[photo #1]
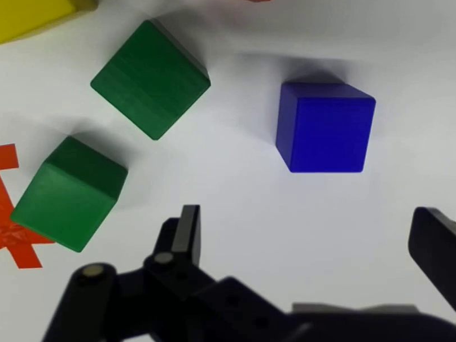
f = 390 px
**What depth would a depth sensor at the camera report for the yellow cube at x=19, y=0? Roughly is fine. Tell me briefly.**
It's 20 centimetres away.

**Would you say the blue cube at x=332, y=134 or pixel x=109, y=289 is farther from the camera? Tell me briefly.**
I think the blue cube at x=332, y=134.

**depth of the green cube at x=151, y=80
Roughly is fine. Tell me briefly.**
Approximately 22 centimetres.

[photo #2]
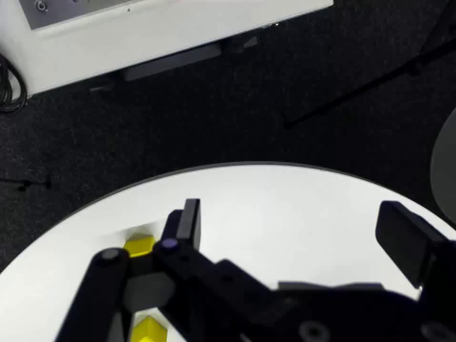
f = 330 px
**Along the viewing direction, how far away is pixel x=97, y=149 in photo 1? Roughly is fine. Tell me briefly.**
28 centimetres, roughly.

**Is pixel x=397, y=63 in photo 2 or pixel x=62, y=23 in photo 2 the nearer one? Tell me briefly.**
Pixel x=62, y=23 in photo 2 is in front.

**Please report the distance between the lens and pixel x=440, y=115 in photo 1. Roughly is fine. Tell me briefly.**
Its depth is about 30 centimetres.

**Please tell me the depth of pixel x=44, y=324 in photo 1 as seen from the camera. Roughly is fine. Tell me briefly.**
Maybe 34 centimetres.

